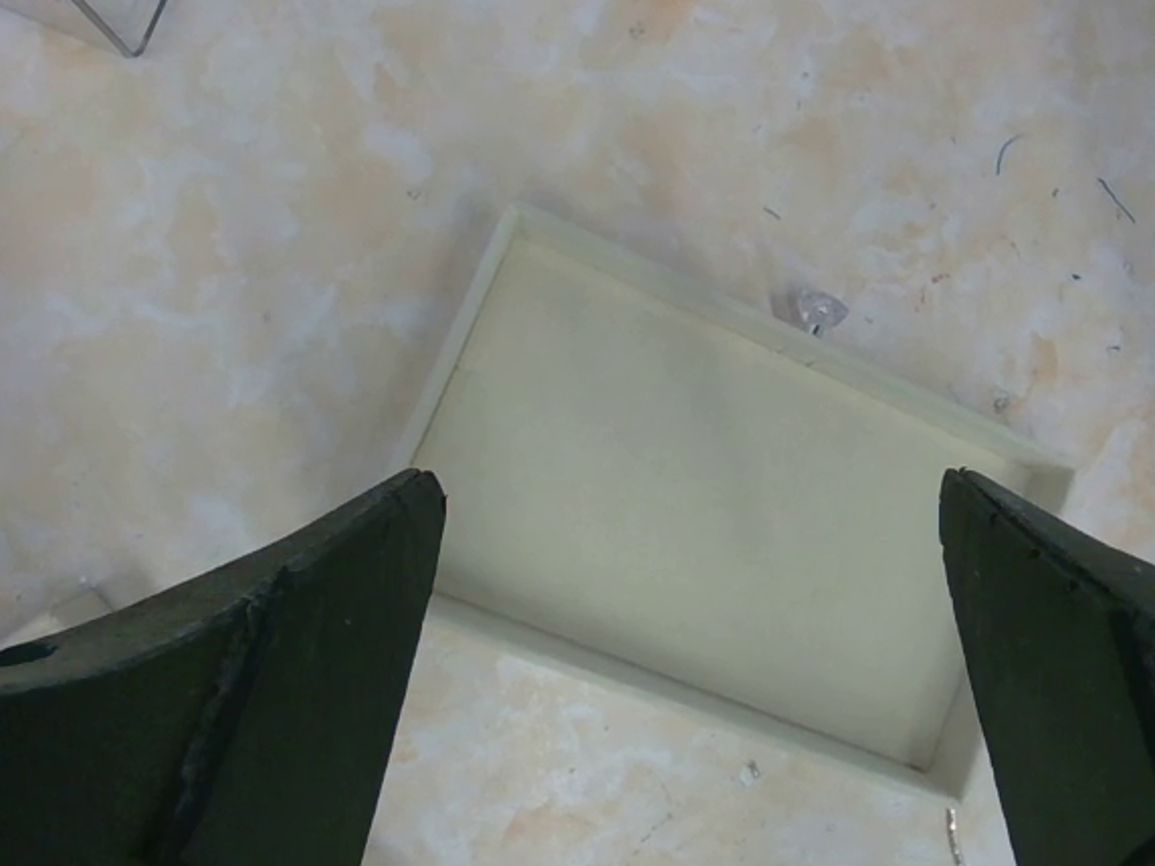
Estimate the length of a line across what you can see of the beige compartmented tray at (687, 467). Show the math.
Physical span: about 13.8 cm
Opposite edges: (652, 695), (793, 329)
Span in the image = sqrt((793 - 652)^2 + (695 - 329)^2) = 392 px
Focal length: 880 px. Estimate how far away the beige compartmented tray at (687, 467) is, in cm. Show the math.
Distance from the camera = focal length * physical span / span in the image = 880 * 13.8 / 392 = 31.0 cm
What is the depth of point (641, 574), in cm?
30.8
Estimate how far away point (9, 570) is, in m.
0.266
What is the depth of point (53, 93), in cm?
27.4
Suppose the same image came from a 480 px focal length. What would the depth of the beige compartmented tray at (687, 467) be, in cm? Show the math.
Distance from the camera = focal length * physical span / span in the image = 480 * 13.8 / 392 = 16.9 cm
